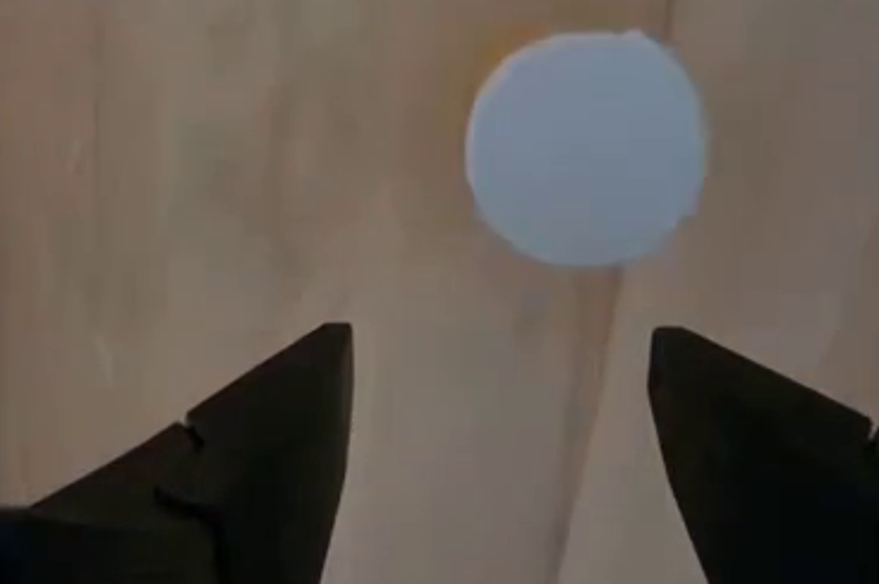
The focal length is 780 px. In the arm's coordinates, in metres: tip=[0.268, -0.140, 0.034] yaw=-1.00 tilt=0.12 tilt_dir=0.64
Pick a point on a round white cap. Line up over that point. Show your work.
Round white cap: pixel (585, 144)
Where the gripper would land: (494, 273)
Gap right in the image ≈ 0.006 m
Gap up in the image ≈ 0.033 m
Image right, in the arm's axes = (cos(yaw), sin(yaw)) = (cos(-1.00), sin(-1.00)) = (0.540, -0.841)
Image up, in the arm's axes = (-sin(yaw), cos(yaw)) = (0.841, 0.540)
Move = gap right × image right + gap up × image up = 0.006 × (0.540, -0.841) + 0.033 × (0.841, 0.540) = (0.031, 0.013) m
New position = tip + move = (0.268, -0.140) + (0.031, 0.013) = (0.299, -0.127) m
Length of the move = √(0.031² + 0.013²) = 0.034 m
Already lined up (within 0.02 m)? 0.034 ≥ 0.02, so no
